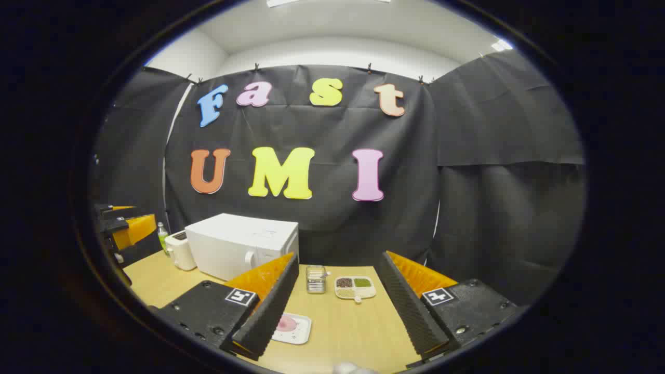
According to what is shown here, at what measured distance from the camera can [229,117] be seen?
761 millimetres

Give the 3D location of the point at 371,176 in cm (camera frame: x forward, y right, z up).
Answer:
(87.3, 20.3, 9.3)

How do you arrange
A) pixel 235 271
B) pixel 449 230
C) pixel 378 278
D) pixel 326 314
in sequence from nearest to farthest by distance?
1. pixel 326 314
2. pixel 235 271
3. pixel 378 278
4. pixel 449 230

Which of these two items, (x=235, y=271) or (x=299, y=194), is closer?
(x=235, y=271)

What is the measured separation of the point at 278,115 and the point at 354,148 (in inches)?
19.71

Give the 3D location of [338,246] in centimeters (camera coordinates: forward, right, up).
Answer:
(89.4, 2.8, -35.3)

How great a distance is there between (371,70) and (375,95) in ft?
0.882

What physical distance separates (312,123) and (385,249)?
3.031ft

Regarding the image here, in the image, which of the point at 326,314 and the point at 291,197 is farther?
the point at 291,197

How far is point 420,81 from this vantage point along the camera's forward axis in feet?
2.706

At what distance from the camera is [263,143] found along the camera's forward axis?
32.91 inches

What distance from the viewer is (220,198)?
0.811m

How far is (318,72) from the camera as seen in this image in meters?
0.821

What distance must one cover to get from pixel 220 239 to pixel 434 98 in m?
1.455

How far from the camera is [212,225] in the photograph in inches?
20.92

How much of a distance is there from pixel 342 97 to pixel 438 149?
27.50 inches

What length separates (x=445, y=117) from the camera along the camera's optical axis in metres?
0.753

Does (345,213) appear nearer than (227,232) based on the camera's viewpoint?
No

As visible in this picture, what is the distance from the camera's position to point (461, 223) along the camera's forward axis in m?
0.668

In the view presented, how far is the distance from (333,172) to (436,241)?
79.5cm

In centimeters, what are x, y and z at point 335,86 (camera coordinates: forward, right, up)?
(84.0, 0.8, 74.5)

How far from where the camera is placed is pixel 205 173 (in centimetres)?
78.3

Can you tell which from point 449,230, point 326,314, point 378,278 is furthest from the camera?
point 449,230
